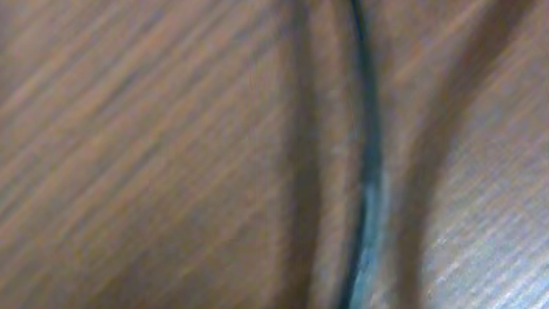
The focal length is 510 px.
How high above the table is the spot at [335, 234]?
The spot at [335, 234] is 0.0 centimeters above the table.
